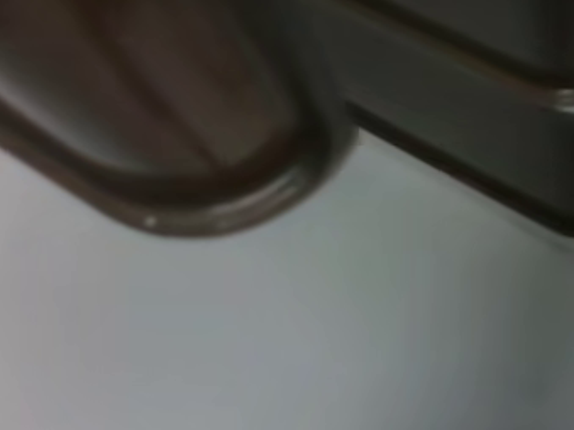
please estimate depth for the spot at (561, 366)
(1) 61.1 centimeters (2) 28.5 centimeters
(2)
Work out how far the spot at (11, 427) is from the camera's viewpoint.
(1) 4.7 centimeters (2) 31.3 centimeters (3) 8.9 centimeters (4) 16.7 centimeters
(2)
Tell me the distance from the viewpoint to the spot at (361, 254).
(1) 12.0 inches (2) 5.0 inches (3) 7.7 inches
(1)
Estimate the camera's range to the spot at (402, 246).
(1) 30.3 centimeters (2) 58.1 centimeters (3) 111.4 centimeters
(1)
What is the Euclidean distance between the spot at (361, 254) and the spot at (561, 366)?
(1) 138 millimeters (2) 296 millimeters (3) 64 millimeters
(3)
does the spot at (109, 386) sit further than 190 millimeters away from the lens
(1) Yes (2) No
(1)
